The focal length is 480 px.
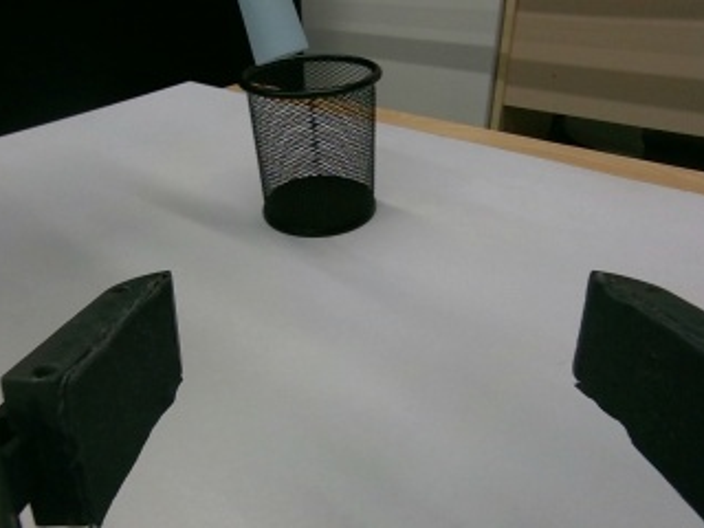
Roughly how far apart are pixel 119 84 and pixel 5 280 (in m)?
0.94

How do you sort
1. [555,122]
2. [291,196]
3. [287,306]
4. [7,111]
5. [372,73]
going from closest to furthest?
[287,306], [372,73], [291,196], [7,111], [555,122]

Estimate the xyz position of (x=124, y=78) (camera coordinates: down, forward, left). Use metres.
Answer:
(-0.427, 1.073, 0.523)

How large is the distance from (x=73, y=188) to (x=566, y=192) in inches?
15.69

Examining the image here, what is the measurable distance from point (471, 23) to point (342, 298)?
4.419ft

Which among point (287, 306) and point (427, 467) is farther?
point (287, 306)

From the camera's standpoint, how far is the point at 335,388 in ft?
0.71

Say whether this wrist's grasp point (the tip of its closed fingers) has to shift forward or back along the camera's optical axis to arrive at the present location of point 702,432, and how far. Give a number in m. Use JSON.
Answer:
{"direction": "back", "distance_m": 0.042}

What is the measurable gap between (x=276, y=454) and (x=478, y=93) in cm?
146.0

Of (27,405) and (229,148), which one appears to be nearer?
(27,405)

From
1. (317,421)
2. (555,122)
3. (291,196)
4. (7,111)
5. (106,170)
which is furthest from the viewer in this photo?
(555,122)

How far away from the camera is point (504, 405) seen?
206 mm

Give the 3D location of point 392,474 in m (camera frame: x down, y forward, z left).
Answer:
(0.080, 0.181, -0.015)

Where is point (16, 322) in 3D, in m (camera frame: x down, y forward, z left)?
(0.032, 0.258, 0.186)

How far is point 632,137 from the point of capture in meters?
1.73

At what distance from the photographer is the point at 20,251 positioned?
1.037 feet

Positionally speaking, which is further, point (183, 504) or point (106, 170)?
point (106, 170)

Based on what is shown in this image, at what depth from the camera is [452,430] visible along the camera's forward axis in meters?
0.20

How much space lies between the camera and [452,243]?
311mm

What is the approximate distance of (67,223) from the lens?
347mm

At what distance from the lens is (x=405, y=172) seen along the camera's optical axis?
40.0 centimetres

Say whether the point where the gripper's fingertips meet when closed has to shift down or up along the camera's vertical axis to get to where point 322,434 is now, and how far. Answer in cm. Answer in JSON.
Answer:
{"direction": "down", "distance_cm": 6.4}

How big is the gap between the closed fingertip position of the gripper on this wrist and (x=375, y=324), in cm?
14.0

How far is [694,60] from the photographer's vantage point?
1152 mm

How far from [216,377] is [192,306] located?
2.27 inches

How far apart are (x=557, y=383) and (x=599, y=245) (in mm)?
127

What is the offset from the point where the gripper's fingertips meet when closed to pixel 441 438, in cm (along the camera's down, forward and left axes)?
(6.4, 8.1, -3.1)
